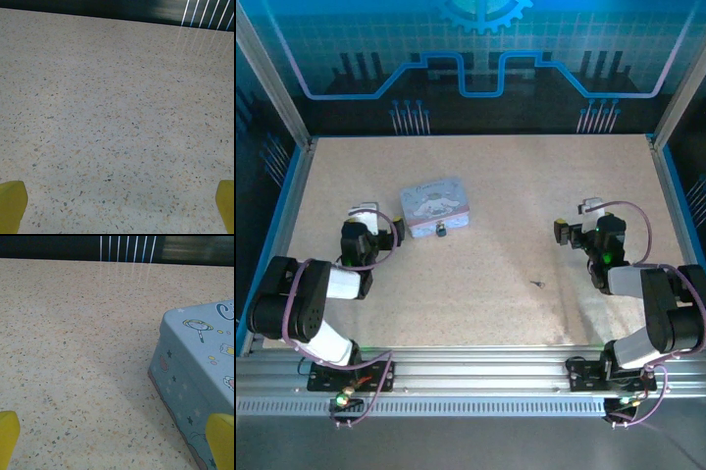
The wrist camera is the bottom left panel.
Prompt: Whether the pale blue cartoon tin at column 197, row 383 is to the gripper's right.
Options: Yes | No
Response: Yes

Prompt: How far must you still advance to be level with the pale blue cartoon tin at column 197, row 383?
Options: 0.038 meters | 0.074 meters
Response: 0.038 meters

